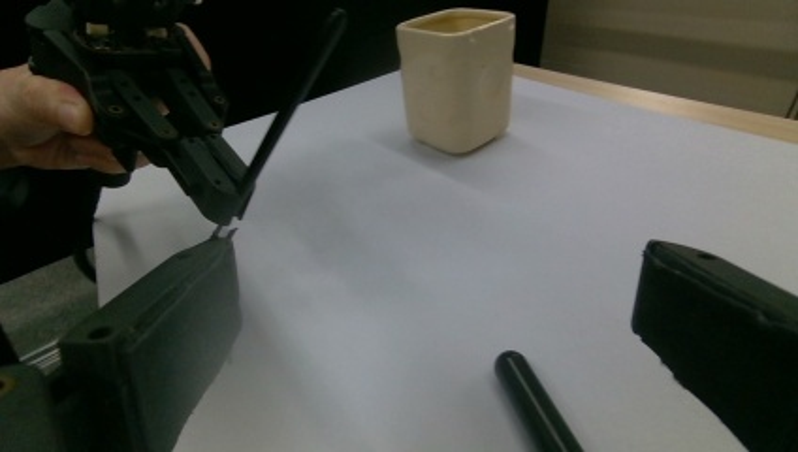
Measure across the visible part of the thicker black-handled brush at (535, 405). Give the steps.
Real span ≈ 1.4 cm
Endpoints: (521, 415), (549, 397)
Span in pixels = √((549 - 521)² + (415 - 397)²) = 33 px
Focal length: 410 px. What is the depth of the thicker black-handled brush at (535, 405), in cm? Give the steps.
Distance from the camera = focal length × real span / span in pixels = 410 × 1.4 / 33 = 17.4 cm
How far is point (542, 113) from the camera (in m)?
0.431
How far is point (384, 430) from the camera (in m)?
0.185
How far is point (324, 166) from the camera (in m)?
0.397
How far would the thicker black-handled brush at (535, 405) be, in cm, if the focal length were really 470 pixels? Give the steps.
Distance from the camera = focal length × real span / span in pixels = 470 × 1.4 / 33 = 19.9 cm
